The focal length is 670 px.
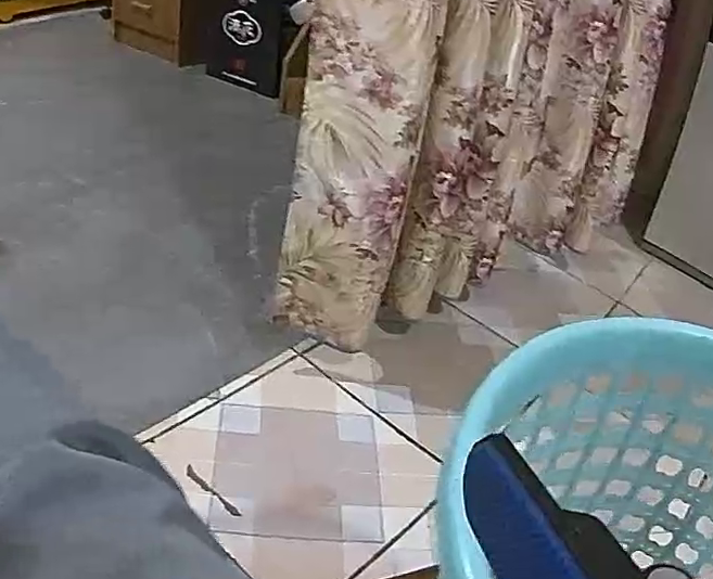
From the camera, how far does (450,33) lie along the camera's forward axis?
0.778 m

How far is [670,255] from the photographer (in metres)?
1.431

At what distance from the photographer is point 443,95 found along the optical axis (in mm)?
820

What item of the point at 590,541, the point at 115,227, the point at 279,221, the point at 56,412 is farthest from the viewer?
the point at 279,221

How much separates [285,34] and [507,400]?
165.6 cm

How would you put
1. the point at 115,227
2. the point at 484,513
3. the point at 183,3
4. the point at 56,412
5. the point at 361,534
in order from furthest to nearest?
the point at 183,3
the point at 115,227
the point at 361,534
the point at 56,412
the point at 484,513

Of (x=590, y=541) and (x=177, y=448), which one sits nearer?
(x=590, y=541)

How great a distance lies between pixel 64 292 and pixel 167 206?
328 mm

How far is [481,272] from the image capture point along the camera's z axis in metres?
1.099

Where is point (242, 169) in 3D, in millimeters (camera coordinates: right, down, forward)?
(-246, -263, 1440)

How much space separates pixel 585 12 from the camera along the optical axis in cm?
96.2

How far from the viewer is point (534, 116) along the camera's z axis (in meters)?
0.954

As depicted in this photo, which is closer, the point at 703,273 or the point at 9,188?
the point at 9,188

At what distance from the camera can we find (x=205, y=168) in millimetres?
1415

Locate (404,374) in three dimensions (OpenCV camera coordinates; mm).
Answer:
(73, 126, 997)

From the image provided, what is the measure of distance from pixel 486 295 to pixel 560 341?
93.7 cm

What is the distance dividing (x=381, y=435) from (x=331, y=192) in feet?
1.090

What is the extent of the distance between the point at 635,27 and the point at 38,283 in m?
1.102

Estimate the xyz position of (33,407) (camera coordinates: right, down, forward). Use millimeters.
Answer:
(-109, 42, 209)

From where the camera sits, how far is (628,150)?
1203 millimetres

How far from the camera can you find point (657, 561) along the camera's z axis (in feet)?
1.167

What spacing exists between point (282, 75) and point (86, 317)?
1.049m

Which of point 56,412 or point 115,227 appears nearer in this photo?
point 56,412
